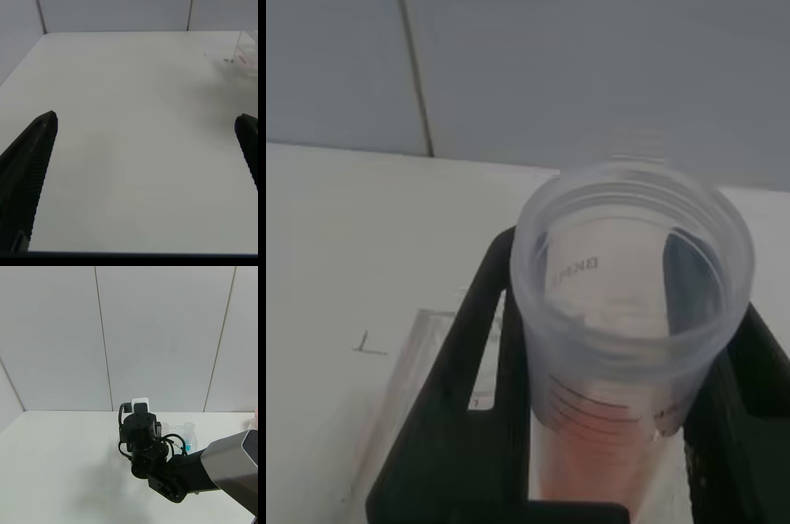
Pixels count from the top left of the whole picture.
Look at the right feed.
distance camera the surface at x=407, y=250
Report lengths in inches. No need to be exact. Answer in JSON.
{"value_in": 12}
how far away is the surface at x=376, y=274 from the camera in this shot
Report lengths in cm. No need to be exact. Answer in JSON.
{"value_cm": 30}
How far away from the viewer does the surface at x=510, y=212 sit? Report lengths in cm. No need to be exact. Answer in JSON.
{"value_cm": 33}
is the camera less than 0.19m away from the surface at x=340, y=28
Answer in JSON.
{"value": false}
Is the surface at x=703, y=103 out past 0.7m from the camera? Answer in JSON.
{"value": false}
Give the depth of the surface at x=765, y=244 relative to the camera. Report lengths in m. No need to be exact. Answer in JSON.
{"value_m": 0.31}
